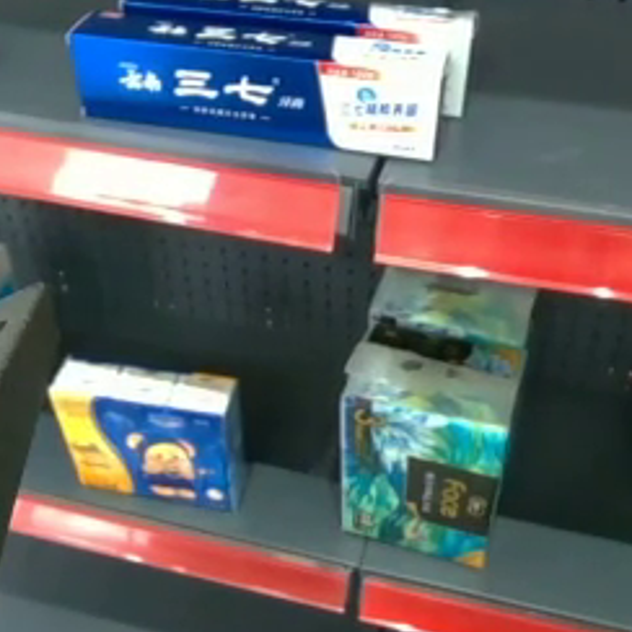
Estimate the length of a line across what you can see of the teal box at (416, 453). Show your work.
Real size ≈ 12.9 cm
Edge pixels: (342, 437), (502, 473)
Size in pixels = √((502 - 342)² + (473 - 437)²) = 164 px
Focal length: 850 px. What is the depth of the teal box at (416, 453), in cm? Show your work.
Depth = focal length · real size / size in pixels = 850 · 12.9 / 164 = 66.9 cm
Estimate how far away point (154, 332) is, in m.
0.986
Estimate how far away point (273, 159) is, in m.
0.503
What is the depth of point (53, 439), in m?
0.858
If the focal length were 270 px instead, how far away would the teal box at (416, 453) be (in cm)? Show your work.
Depth = focal length · real size / size in pixels = 270 · 12.9 / 164 = 21.2 cm
